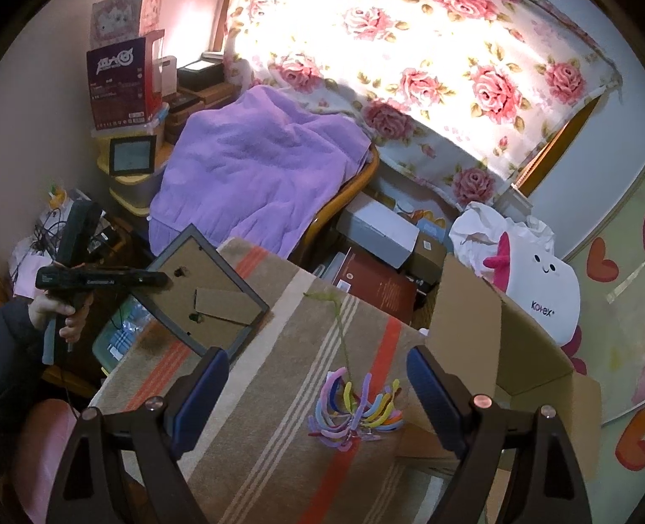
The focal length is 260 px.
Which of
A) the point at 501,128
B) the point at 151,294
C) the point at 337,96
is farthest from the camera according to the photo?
the point at 337,96

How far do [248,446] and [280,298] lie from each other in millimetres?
252

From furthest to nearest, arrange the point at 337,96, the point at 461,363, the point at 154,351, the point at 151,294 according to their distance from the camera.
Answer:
the point at 337,96 → the point at 154,351 → the point at 151,294 → the point at 461,363

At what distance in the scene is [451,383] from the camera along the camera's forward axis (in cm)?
8.2

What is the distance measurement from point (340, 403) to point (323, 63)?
101.8cm

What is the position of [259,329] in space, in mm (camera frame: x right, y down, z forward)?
(-101, 107, 395)

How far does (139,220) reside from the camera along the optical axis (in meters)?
0.764

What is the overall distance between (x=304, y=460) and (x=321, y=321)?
0.236 meters

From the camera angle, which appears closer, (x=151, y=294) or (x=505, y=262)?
(x=151, y=294)

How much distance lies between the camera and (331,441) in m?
0.307

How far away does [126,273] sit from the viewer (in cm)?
23.4

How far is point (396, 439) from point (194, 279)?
405 mm

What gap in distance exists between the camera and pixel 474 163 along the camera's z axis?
0.776m

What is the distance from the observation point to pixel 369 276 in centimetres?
74.9

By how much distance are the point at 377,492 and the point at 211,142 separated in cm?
93.7

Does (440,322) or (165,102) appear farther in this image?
(165,102)

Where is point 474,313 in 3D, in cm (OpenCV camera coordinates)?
(19.3, 6.3, 28.2)

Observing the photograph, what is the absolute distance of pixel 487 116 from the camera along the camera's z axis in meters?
0.644

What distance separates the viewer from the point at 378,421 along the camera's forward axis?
27.0 cm

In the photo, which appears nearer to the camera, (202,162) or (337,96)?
(202,162)

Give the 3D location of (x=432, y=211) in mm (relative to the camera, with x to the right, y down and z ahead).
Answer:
(459, -216, 999)

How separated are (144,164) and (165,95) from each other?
33.8 cm

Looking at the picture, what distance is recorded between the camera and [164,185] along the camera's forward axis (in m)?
0.700
